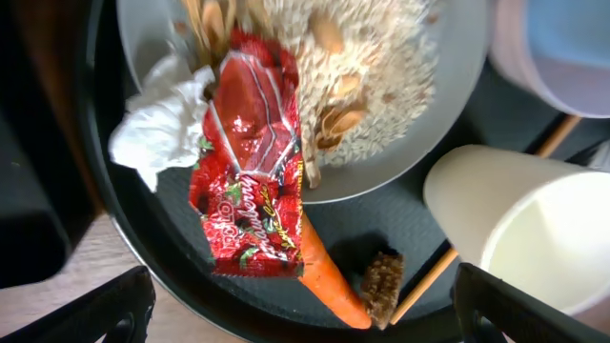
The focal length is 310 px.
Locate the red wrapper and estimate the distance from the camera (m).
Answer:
[254, 162], 0.144 m

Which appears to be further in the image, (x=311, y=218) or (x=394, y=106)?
(x=311, y=218)

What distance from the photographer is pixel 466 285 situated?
89mm

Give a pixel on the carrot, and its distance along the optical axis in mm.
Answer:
(329,282), 205 mm

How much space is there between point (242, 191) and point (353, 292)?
0.401ft

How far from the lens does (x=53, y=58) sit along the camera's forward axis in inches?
6.81

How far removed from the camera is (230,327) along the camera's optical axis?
22.2cm

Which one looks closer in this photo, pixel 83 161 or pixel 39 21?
pixel 39 21

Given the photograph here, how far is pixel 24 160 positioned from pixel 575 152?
0.332 m

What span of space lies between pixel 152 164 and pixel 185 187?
60 millimetres

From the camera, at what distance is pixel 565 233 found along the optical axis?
0.531 ft

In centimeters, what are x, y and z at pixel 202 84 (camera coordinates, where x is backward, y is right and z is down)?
(-14.6, -4.9, -4.1)

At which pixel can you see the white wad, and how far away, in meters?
(157, 133), 0.138 meters

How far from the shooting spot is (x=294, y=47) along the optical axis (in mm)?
152

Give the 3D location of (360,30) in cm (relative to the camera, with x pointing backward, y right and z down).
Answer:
(-15.6, 2.8, -7.2)

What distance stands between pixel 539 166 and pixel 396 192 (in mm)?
87

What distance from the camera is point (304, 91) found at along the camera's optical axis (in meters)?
0.165

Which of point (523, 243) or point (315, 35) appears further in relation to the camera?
point (523, 243)

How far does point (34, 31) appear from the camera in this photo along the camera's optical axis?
0.168 meters

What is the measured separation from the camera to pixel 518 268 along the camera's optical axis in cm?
16.8
